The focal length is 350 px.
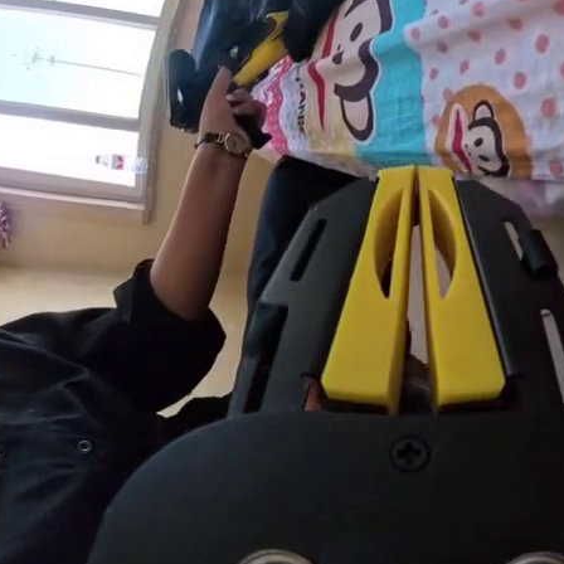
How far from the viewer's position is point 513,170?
0.161 metres

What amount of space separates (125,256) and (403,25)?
184.1 cm

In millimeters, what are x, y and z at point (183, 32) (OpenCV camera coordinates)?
(-557, -1100, 1426)

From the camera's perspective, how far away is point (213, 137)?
0.386 meters

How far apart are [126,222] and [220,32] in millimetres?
1257

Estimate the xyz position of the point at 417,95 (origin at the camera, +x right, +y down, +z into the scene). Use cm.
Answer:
(9.3, -13.5, 21.9)

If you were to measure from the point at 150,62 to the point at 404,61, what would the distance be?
5.757 ft

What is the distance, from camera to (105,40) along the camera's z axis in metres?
1.522

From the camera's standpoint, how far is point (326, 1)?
32.0cm

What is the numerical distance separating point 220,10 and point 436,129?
76.2 centimetres

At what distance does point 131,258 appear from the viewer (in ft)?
6.011

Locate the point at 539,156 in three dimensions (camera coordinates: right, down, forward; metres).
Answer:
(0.130, -0.060, 0.139)

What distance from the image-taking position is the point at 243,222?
183.0 centimetres

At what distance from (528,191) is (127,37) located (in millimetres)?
2042

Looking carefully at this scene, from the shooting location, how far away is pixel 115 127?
167.5 centimetres

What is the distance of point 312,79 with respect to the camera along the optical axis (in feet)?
1.257

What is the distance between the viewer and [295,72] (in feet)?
1.430
